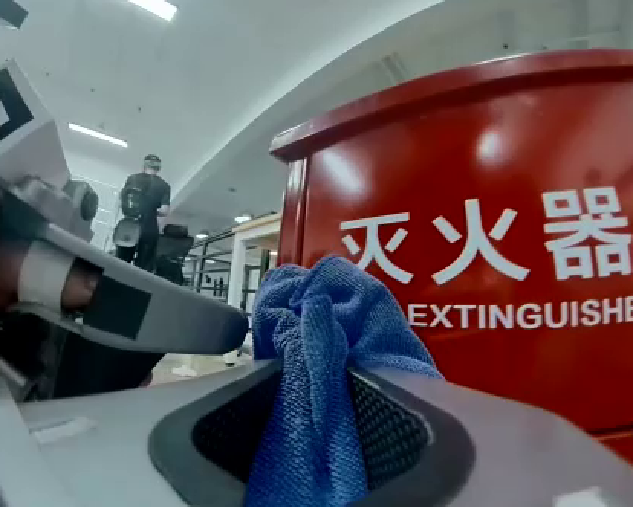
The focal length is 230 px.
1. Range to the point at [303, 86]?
I'd estimate 1.710 m.
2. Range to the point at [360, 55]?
I'd estimate 1.383 m.
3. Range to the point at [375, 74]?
I'd estimate 2.623 m.
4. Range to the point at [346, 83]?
I'd estimate 2.819 m.
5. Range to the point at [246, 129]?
I'd estimate 2.268 m.
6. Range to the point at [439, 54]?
I'd estimate 2.138 m.
